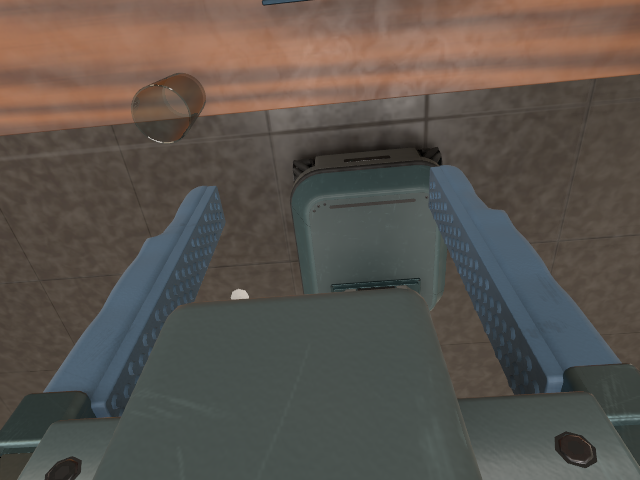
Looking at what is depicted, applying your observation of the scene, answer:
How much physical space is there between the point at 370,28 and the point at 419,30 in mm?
59

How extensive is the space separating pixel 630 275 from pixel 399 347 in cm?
202.1

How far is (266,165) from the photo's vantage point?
1437 mm

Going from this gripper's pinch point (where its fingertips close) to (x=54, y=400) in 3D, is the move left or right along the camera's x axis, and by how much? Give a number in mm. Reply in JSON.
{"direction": "left", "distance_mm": 50}

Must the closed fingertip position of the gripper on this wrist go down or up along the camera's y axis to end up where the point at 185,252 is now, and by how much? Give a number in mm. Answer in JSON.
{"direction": "down", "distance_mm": 21}

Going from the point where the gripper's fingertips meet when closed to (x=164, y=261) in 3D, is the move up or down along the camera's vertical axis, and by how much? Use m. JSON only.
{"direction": "down", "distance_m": 0.023}

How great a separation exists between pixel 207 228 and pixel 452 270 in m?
1.611

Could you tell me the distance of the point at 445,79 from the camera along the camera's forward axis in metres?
0.546

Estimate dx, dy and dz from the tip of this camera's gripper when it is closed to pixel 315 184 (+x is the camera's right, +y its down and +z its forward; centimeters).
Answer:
(-1.4, -14.2, 106.5)

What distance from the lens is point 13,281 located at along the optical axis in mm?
1699

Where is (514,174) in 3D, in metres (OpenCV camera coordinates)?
(0.657, -0.221, 1.448)

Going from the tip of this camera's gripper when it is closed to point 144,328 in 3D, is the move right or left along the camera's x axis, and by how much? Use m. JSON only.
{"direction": "left", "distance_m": 0.042}

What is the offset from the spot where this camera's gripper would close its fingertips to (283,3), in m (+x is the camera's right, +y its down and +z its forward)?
(-0.043, -0.251, 0.319)

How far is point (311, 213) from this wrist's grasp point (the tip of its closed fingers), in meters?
1.071

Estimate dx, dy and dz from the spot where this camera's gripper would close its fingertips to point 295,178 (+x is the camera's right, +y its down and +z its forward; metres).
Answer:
(-0.079, -0.178, 1.192)

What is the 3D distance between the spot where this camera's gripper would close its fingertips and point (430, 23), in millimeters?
441

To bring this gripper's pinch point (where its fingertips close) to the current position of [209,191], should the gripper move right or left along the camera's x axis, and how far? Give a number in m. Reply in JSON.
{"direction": "left", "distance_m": 0.043}

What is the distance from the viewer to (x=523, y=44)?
1.719ft

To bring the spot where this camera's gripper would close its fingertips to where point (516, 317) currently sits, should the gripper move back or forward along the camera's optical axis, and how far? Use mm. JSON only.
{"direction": "back", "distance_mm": 78}

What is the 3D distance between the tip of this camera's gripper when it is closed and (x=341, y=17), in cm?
42.3
